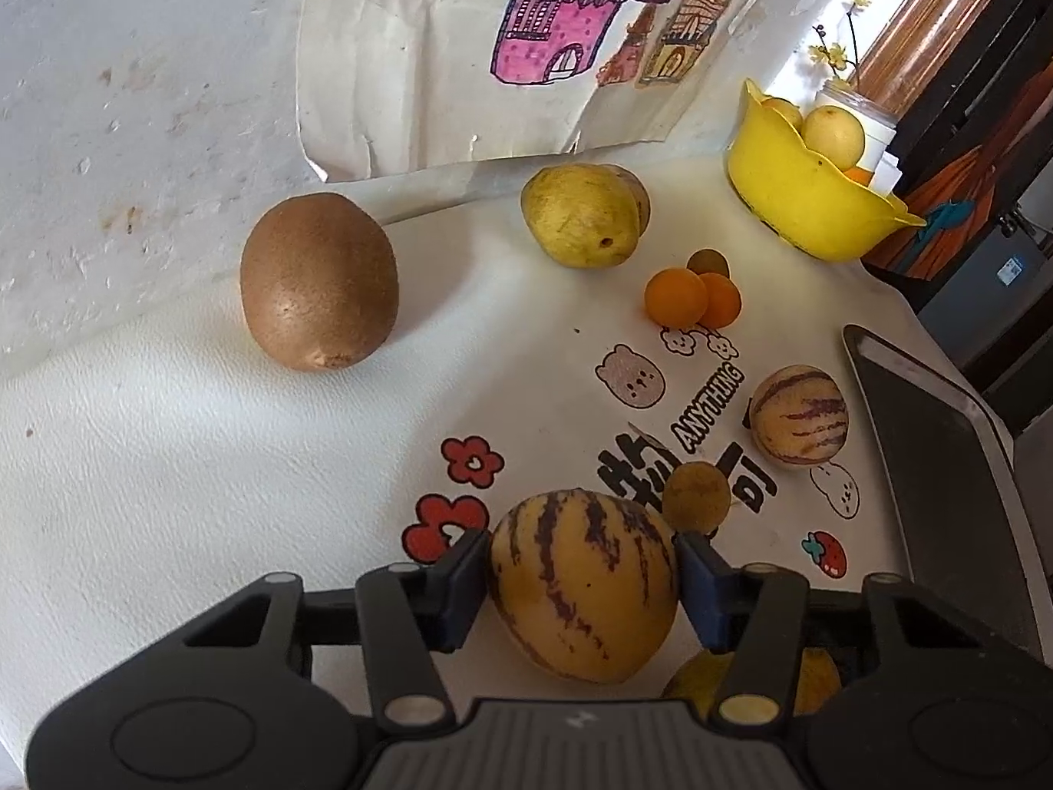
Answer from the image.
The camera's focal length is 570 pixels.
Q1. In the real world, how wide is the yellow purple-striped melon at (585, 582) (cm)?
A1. It measures about 4.4 centimeters.

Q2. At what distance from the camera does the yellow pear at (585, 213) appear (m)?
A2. It's roughly 0.259 meters from the lens.

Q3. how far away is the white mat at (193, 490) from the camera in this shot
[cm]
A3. It's about 13.4 centimeters away.

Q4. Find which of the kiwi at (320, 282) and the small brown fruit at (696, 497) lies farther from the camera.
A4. the small brown fruit

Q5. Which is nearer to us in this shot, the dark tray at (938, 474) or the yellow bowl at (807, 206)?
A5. Should be the dark tray.

